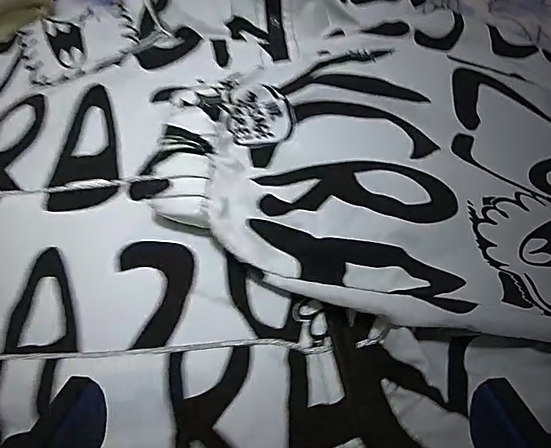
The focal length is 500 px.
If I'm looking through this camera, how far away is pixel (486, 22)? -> 411 millimetres
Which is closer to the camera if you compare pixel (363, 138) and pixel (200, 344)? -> Pixel (200, 344)
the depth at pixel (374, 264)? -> 226 millimetres
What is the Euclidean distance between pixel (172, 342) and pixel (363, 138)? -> 148 millimetres
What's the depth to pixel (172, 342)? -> 213 millimetres
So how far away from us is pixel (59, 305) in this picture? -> 220 millimetres
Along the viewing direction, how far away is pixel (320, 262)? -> 229 millimetres
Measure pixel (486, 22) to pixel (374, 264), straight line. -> 315 millimetres
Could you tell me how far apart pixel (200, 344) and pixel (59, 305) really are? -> 72 millimetres
